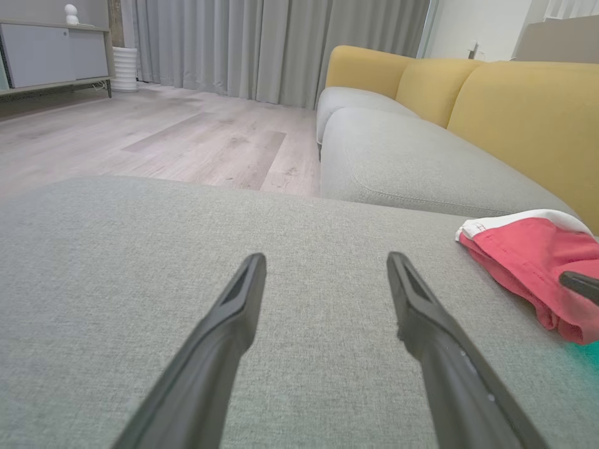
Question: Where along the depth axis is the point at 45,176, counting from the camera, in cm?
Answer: Roughly 121.3 centimeters.

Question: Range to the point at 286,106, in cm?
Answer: Somewhere near 343.3 centimeters.

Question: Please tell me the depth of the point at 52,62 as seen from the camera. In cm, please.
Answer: Looks like 196.5 centimeters.

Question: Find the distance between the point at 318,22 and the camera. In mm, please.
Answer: Estimated at 3205 millimeters.

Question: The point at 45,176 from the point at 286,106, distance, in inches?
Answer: I get 103.1 inches.

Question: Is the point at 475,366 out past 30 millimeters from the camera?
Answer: yes

